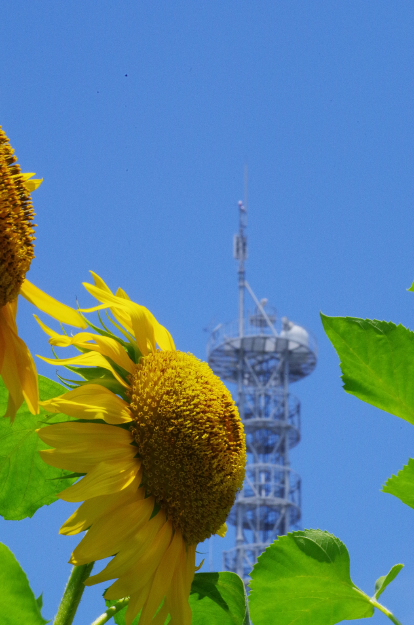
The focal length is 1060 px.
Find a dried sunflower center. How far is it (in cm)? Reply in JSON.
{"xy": [187, 441], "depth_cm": 83.8}
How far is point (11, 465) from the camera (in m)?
0.879
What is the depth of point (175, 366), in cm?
85.9
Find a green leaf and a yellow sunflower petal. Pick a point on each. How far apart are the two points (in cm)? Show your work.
Green leaf: at (386, 580), depth ≈ 90.7 cm
Yellow sunflower petal: at (84, 436), depth ≈ 77.8 cm
Difference in the image plane ≈ 28.1 cm
Depth difference = 90.7 − 77.8 = 12.9 cm
Total distance = √(difference in the image plane² + depth difference²) = √(28.1² + 12.9²) = 30.9 cm
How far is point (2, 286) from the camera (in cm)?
75.4
